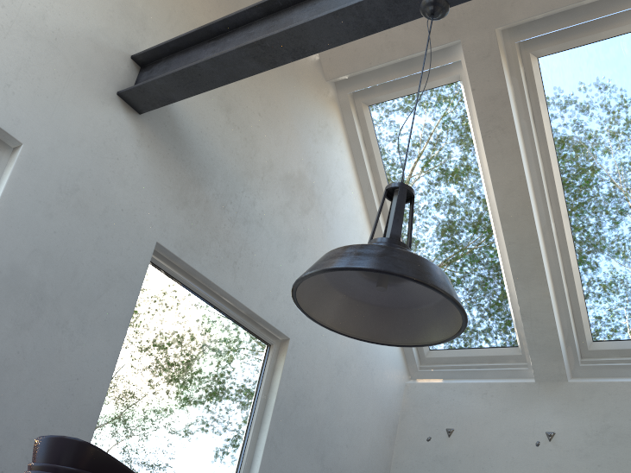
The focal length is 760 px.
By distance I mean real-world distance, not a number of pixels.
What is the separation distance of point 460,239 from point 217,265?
5.33 feet

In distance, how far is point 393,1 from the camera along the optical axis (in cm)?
241

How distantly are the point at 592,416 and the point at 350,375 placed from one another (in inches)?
50.6

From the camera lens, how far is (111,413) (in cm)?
293

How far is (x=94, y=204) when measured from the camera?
2927mm

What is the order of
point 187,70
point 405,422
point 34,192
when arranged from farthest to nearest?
point 405,422
point 187,70
point 34,192

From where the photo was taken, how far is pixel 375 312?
6.63 ft

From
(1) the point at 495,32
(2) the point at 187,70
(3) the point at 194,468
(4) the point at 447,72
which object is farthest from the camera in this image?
(4) the point at 447,72

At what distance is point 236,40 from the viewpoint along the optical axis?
114 inches

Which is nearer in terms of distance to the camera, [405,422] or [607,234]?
[607,234]

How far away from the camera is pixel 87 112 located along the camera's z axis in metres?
2.97

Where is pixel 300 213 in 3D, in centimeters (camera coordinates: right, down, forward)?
(-8, -12, 404)

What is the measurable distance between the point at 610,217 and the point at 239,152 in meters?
1.91

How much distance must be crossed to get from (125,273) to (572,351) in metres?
2.50

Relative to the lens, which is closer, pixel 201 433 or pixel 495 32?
pixel 201 433

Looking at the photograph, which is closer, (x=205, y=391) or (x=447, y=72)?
(x=205, y=391)

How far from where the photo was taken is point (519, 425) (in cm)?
416

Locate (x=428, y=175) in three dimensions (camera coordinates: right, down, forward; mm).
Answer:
(650, -343, 4436)

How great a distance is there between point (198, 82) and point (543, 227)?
2067 millimetres

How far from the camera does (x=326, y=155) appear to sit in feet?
14.2

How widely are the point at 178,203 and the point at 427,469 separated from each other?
2.19m

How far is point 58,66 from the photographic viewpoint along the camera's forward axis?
2.88 meters

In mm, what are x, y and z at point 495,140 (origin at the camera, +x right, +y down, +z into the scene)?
(924, -484, 3987)
